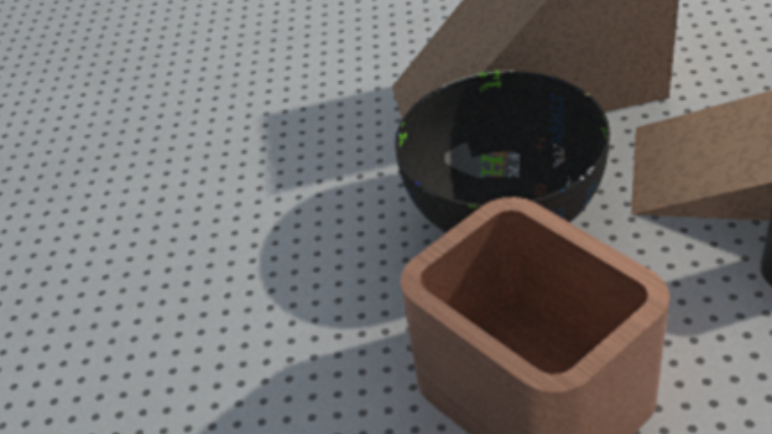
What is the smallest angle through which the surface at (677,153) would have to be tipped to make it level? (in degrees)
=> approx. 22°
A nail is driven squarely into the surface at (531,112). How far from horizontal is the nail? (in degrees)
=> approx. 18°
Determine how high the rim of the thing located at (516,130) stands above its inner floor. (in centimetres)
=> approx. 4 centimeters
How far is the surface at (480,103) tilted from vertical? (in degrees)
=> approx. 11°
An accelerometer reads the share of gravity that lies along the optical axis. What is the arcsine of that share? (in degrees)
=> approx. 43°
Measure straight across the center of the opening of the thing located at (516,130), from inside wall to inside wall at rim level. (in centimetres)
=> approx. 8 centimeters
